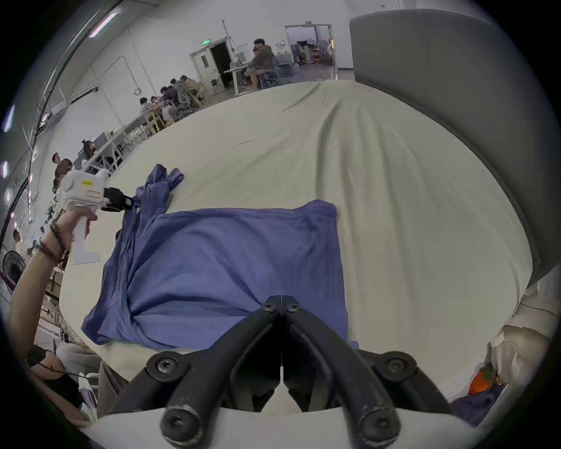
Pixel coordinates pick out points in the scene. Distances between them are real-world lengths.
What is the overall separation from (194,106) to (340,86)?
184.03 inches

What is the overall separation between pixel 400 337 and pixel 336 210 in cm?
18.8

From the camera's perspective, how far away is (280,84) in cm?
330.1

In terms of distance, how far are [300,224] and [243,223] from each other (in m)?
0.084

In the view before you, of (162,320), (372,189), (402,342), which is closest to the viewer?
(402,342)

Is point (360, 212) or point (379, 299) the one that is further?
point (360, 212)

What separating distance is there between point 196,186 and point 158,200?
0.104 m

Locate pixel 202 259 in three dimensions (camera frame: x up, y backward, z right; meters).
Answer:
(-0.051, -0.225, -0.116)

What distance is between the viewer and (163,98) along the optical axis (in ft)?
9.104

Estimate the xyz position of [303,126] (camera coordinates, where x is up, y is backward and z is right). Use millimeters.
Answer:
(271, -404, 64)

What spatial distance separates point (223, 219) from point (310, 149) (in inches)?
9.02

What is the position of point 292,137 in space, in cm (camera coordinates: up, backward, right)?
(21.5, -37.5, 3.0)

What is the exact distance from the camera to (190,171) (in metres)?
0.395

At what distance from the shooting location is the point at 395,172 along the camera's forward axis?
25.2cm

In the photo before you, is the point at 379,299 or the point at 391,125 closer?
the point at 379,299

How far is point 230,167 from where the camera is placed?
0.353 m

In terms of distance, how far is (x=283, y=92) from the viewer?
2.340 feet

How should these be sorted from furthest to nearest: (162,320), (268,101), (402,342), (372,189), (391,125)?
(268,101) → (391,125) → (372,189) → (162,320) → (402,342)

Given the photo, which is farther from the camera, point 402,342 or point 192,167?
point 192,167

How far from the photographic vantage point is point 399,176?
0.245 metres

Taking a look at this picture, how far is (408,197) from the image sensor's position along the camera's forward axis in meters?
0.217

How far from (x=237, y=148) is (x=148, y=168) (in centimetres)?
46.2

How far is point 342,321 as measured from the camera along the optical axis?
0.496 feet
